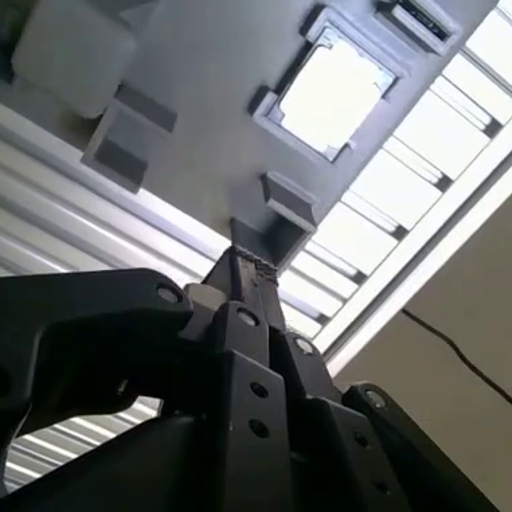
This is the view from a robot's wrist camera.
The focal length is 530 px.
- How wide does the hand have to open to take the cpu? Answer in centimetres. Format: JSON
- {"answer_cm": 4.4}
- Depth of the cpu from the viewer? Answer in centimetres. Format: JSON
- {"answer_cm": 27.7}
